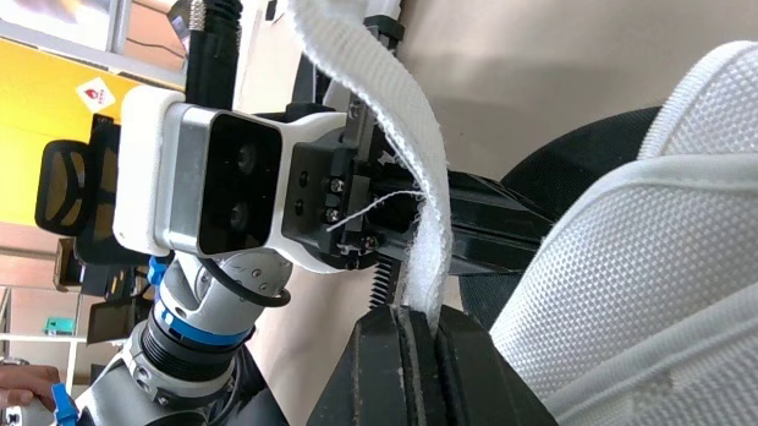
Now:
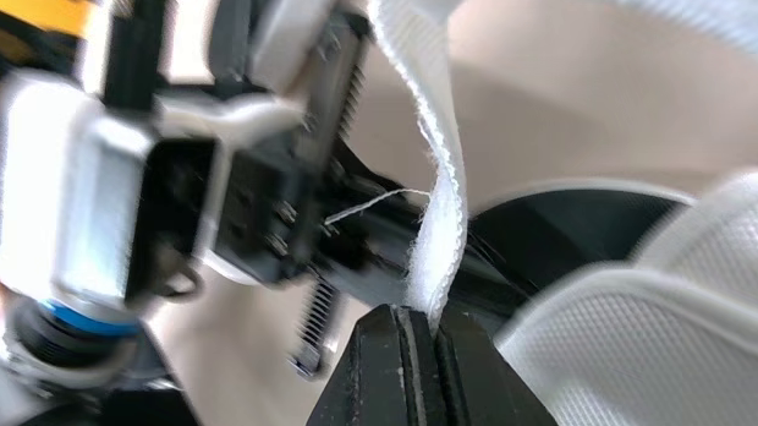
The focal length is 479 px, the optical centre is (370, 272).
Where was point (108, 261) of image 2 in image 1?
[187, 209]
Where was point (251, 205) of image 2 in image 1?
[309, 182]
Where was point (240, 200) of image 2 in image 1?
[298, 182]
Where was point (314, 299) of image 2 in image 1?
[376, 275]
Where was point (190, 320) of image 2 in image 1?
[290, 342]
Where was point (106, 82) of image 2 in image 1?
[191, 81]
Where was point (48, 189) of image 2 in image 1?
[152, 158]
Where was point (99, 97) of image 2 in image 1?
[186, 92]
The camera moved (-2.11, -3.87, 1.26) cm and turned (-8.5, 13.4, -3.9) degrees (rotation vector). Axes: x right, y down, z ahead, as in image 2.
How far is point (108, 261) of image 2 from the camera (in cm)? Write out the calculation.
Match in image 1: (187, 209)
Lens distortion: small
Without the rotation = (187, 209) rotated by (8.5, -13.4, 3.9) degrees = (42, 102)
Parallax in y = 102 - 261 = -159 px
Pixels from centre = 102 - 272 = -170 px
Depth = (focal length * move down - pixels from centre * move ahead) / parallax = (479 * (-3.87) - (-170) * 1.26) / (-159) = (-1853.73 - (-214.2)) / (-159) = -1639.53 / (-159) = 10.3 cm
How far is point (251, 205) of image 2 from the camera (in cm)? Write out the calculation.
Match in image 1: (309, 182)
Lens distortion: small
Without the rotation = (309, 182) rotated by (8.5, -13.4, 3.9) degrees = (194, 89)
Parallax in y = 89 - 205 = -116 px
Pixels from centre = 89 - 272 = -183 px
Depth = (focal length * move down - pixels from centre * move ahead) / parallax = (479 * (-3.87) - (-183) * 1.26) / (-116) = (-1853.73 - (-230.58)) / (-116) = -1623.15 / (-116) = 14.0 cm
